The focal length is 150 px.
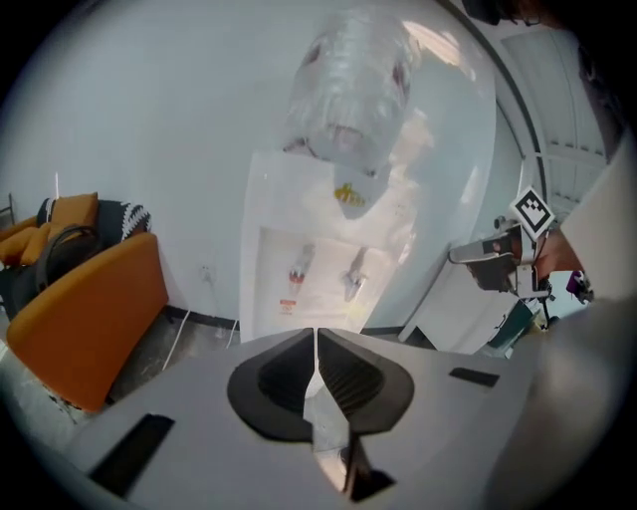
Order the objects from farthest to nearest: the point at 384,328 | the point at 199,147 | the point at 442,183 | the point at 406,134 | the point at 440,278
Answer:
1. the point at 384,328
2. the point at 440,278
3. the point at 442,183
4. the point at 406,134
5. the point at 199,147

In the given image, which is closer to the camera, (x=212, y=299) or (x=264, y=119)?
(x=264, y=119)

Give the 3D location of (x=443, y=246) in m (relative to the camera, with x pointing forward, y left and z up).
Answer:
(0.762, -0.770, 0.051)

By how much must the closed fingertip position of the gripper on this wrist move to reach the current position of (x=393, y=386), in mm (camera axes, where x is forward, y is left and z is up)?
(-65, -22, 0)

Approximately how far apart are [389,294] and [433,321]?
1.312 feet

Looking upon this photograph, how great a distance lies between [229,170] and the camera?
44.3cm

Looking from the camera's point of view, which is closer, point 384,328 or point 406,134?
point 406,134

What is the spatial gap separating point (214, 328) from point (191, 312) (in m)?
0.157

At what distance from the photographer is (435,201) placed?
0.629 m

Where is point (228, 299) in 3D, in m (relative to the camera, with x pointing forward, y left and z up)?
(0.653, 0.433, -0.217)

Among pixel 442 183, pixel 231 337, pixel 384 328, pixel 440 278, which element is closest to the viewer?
pixel 442 183

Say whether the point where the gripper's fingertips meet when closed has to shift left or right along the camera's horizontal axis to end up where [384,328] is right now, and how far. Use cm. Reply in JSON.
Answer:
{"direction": "right", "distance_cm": 49.0}

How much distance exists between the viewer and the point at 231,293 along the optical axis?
64.2cm

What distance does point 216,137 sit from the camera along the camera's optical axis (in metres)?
0.391

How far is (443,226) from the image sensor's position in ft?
2.303

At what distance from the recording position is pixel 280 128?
1.366 ft

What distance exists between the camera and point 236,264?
0.589m

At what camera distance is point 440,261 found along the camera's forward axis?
809 millimetres

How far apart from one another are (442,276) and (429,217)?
442 mm

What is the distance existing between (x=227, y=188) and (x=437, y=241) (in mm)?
1068

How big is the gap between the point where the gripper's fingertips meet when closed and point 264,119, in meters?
0.620

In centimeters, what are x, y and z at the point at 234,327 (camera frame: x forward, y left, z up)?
(72.9, 46.3, -40.4)

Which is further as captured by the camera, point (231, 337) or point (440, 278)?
point (440, 278)

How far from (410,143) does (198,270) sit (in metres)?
1.084

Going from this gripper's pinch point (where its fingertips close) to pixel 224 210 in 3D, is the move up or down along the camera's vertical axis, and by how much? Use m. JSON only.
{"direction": "up", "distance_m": 0.218}

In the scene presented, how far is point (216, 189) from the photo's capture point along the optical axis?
45.9 cm

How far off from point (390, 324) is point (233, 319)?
1045mm
